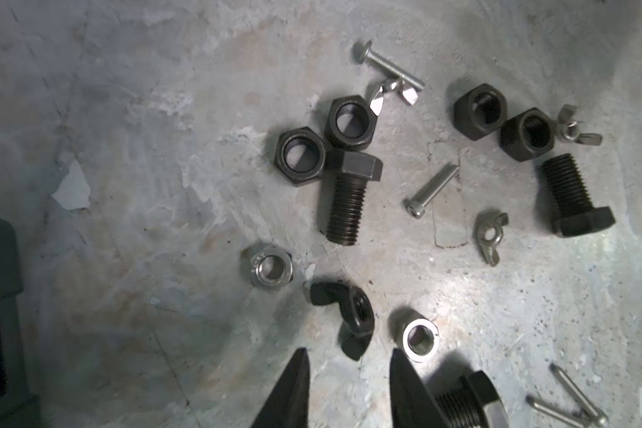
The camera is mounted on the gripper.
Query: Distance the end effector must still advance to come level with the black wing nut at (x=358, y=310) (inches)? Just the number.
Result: 1.3
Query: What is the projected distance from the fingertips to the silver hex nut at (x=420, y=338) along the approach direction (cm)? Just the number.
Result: 3.9
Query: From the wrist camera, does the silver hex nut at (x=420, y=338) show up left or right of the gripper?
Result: right
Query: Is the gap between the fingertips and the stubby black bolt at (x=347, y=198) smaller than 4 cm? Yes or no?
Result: No.
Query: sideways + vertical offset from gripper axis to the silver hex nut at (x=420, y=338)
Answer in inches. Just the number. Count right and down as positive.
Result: 1.4, 1.7
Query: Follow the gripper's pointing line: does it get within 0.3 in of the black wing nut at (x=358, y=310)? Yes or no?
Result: No.
